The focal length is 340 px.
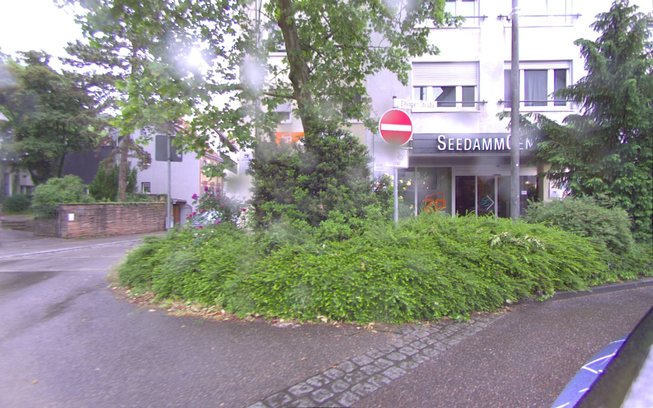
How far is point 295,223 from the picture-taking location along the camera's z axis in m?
5.61

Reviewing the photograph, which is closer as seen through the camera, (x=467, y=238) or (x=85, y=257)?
(x=467, y=238)

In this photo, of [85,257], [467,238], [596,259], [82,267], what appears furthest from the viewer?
[85,257]

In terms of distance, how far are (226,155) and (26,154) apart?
87.2 ft

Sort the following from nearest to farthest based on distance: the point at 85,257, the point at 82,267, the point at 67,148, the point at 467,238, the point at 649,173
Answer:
the point at 467,238, the point at 649,173, the point at 82,267, the point at 85,257, the point at 67,148

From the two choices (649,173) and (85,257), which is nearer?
(649,173)

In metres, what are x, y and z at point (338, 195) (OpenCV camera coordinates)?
(0.28, -0.08, 5.61)

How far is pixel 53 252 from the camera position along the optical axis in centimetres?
1349

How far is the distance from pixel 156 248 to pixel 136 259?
1.36 ft

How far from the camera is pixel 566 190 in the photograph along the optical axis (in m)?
7.44

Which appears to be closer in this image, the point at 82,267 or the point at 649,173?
the point at 649,173

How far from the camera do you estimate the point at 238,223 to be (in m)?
6.94

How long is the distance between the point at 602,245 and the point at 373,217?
13.7ft

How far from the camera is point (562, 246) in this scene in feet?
18.0

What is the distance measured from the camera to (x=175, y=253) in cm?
576

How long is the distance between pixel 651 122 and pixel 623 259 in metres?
3.10

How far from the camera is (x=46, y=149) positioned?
925 inches

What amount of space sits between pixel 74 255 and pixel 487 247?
13260mm

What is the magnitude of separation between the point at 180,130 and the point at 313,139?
3.31 metres

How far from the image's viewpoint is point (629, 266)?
20.4 feet

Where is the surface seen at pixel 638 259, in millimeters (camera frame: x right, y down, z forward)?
(6044, 1092, 6440)

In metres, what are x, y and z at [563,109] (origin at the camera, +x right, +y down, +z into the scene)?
(7.70, -2.80, 10.79)

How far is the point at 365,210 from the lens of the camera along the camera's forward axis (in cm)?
564
